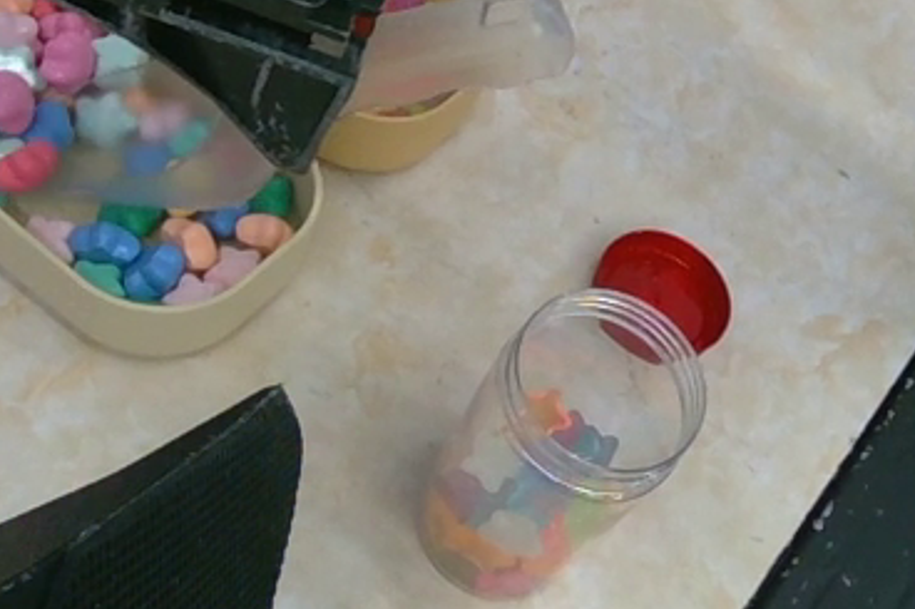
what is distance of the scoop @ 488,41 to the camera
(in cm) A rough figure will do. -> The camera is 33 cm from the scoop @ 488,41.
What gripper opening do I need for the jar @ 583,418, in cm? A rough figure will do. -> Looks like 6 cm.
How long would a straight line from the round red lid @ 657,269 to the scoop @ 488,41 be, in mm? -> Roughly 192 mm in a straight line.
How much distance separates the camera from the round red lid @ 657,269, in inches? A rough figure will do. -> That's 20 in.
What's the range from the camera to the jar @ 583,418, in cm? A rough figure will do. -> The jar @ 583,418 sits about 34 cm away.
